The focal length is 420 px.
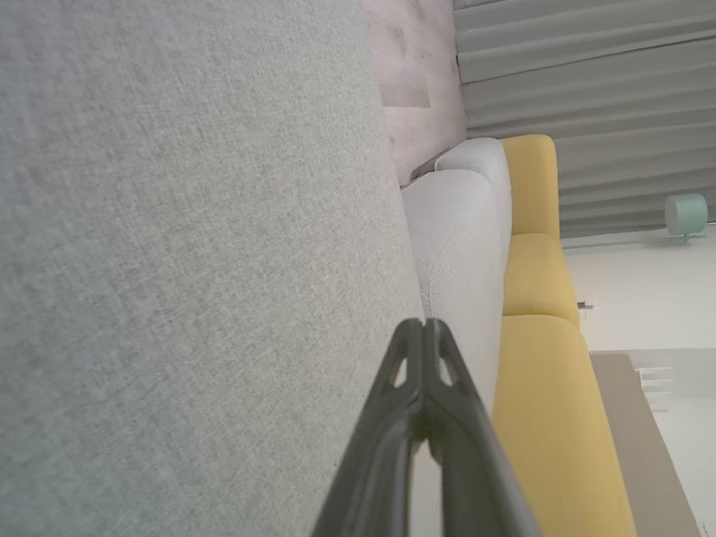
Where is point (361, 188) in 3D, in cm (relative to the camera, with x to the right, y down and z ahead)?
(0.3, -5.2, 28.0)

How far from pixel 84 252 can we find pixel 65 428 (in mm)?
43

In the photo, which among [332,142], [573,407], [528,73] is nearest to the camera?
[332,142]

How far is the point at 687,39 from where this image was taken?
271.9 centimetres

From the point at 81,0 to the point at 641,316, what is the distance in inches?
96.08

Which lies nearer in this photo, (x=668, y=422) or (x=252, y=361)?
(x=252, y=361)

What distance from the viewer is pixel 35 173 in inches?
4.26

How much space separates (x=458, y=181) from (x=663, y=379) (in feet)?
4.437

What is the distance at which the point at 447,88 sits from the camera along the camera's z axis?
8.848 feet

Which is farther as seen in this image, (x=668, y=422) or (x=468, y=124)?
(x=468, y=124)

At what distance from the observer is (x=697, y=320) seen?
6.033ft

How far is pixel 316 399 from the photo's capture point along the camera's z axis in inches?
7.82

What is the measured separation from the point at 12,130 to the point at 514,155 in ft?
9.271

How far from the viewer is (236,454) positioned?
0.500ft

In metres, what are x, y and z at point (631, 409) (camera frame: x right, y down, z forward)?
(1.026, 0.530, 1.425)

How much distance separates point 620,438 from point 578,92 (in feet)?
8.942

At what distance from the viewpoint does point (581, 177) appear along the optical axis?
3257mm

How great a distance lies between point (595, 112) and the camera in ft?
10.092

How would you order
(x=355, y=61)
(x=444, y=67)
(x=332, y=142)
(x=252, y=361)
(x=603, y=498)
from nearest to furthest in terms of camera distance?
(x=252, y=361)
(x=332, y=142)
(x=355, y=61)
(x=603, y=498)
(x=444, y=67)

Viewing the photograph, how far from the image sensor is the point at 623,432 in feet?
4.361

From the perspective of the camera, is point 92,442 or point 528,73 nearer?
point 92,442

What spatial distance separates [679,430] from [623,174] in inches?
89.92

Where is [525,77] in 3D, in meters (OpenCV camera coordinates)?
(1.278, -1.469, 3.170)
